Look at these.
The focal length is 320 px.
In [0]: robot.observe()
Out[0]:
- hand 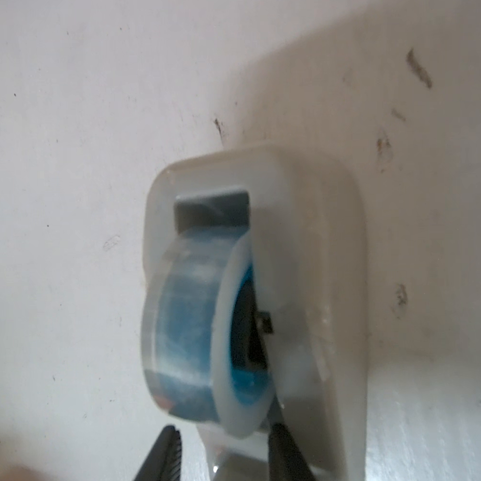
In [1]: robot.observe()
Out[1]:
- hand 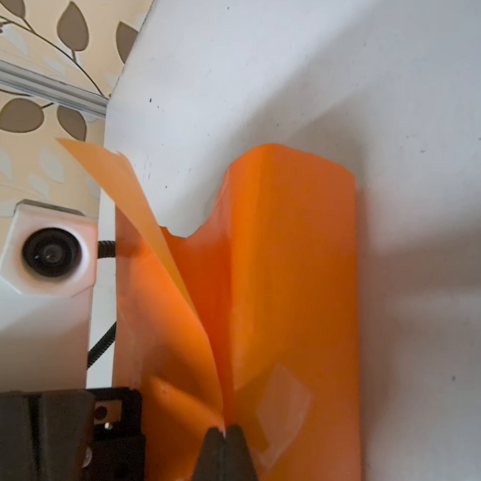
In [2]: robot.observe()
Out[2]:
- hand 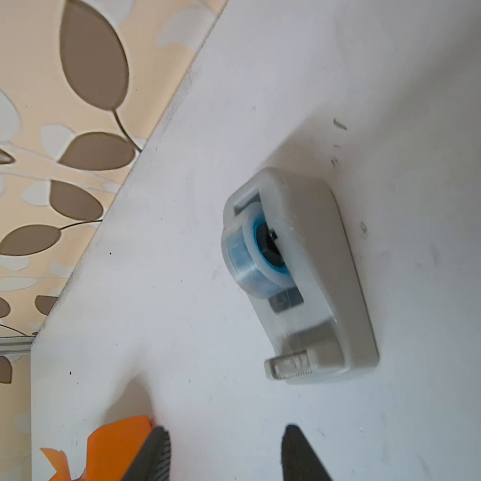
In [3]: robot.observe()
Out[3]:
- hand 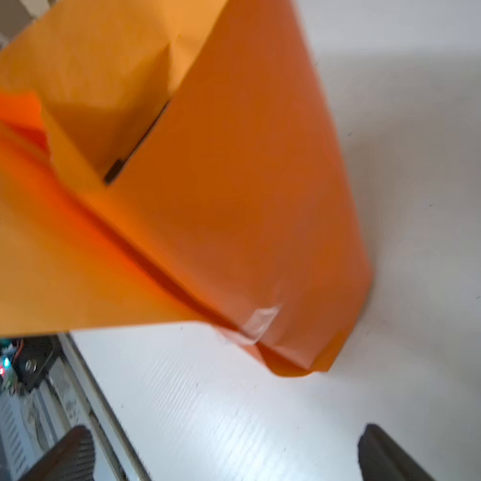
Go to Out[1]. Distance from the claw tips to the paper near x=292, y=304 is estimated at five centimetres.
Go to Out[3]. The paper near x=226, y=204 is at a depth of ten centimetres.
